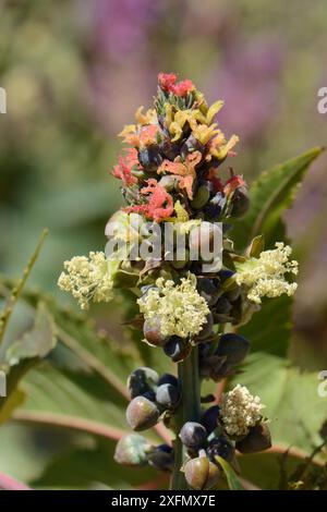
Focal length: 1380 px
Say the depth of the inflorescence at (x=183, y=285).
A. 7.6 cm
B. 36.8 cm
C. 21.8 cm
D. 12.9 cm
B. 36.8 cm
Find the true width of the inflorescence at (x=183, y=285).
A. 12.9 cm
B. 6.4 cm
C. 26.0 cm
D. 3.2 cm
B. 6.4 cm
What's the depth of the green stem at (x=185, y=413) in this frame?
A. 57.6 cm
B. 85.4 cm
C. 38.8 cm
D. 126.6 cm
C. 38.8 cm
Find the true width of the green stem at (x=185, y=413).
0.6 cm
